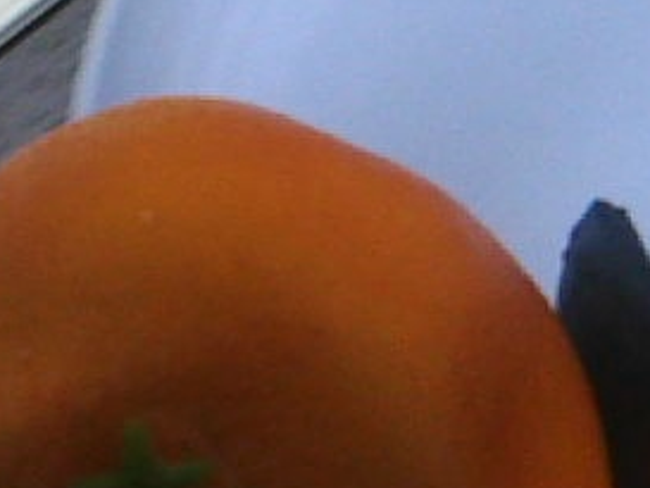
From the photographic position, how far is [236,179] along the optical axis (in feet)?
0.314

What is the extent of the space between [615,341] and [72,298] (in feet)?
0.154

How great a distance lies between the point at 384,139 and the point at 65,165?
0.452ft

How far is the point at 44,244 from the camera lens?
0.093 m

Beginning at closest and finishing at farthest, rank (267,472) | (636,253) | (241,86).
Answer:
1. (267,472)
2. (636,253)
3. (241,86)

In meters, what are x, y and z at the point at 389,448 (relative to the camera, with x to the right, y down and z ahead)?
(0.005, 0.015, 0.087)

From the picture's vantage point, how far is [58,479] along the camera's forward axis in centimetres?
8.5

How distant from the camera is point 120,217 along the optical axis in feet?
0.304

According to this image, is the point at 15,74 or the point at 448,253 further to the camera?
the point at 15,74

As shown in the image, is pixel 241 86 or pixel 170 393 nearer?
pixel 170 393

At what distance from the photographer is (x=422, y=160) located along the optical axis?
231mm

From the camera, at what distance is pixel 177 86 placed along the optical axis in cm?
22.2

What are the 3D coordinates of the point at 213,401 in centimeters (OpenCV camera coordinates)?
(-0.8, 1.1, 8.7)

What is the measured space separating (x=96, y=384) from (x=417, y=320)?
25 millimetres

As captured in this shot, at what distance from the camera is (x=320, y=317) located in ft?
0.295

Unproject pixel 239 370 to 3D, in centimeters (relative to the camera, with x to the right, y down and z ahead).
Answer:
(-0.6, 0.9, 8.8)

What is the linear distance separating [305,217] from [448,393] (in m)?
0.017

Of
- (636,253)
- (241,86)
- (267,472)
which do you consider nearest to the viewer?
(267,472)

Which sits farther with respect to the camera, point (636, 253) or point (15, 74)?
point (15, 74)

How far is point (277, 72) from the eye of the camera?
0.235m

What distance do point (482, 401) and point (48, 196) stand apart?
38mm

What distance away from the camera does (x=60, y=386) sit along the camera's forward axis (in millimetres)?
86

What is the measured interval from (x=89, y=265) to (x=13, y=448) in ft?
0.047
